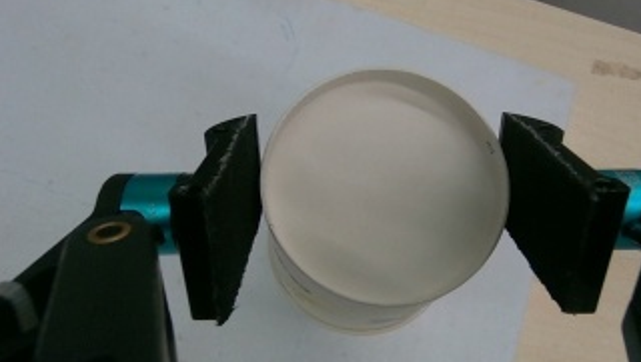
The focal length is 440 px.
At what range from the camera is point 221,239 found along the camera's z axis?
0.083 metres

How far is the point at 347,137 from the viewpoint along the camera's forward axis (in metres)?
0.092

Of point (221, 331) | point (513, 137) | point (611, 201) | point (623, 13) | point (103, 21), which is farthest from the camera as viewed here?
point (623, 13)

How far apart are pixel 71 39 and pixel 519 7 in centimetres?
34.7

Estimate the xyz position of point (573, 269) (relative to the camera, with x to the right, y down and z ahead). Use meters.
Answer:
(0.047, 0.016, 0.079)

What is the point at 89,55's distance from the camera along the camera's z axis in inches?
12.37

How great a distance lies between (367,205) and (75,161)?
264 millimetres

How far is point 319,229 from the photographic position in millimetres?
90

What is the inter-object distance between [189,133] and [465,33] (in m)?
0.225

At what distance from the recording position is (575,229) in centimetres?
7.7

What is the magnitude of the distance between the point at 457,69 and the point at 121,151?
23.8 centimetres

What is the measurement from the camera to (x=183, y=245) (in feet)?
0.264

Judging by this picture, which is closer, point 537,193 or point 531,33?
point 537,193

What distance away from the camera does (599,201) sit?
2.82 inches

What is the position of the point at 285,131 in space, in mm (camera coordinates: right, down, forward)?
(-7, -11, 93)

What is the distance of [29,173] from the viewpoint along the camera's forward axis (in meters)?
0.290

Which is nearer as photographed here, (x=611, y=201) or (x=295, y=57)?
(x=611, y=201)

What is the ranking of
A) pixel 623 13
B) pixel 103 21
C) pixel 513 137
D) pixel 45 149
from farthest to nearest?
pixel 623 13 → pixel 103 21 → pixel 45 149 → pixel 513 137

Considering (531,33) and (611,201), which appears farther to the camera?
(531,33)

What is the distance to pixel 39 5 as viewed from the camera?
0.327 m

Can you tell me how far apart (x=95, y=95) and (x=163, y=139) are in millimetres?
60

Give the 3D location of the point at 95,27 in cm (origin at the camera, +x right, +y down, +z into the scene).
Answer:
(-16.3, -11.2, 32.1)

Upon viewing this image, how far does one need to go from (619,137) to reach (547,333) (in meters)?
0.158
